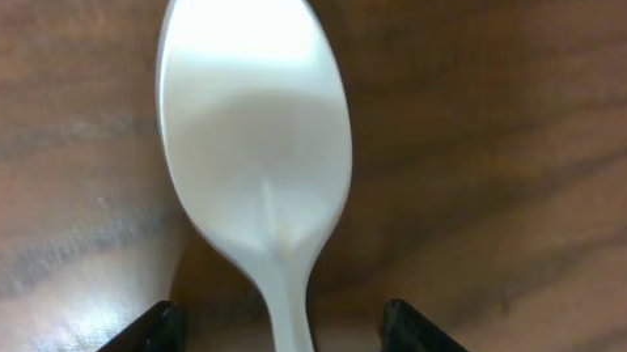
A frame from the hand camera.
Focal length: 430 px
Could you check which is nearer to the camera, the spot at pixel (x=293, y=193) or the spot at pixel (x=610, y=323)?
spot at pixel (x=293, y=193)
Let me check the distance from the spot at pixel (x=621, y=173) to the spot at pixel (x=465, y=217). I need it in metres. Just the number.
0.040
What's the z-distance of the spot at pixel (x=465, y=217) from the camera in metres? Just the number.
0.105
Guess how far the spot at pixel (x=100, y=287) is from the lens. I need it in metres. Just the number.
0.094
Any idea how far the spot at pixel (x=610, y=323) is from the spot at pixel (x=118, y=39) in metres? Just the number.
0.137
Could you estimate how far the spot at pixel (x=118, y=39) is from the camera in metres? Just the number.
0.091
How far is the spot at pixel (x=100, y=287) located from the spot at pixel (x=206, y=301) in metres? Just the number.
0.025
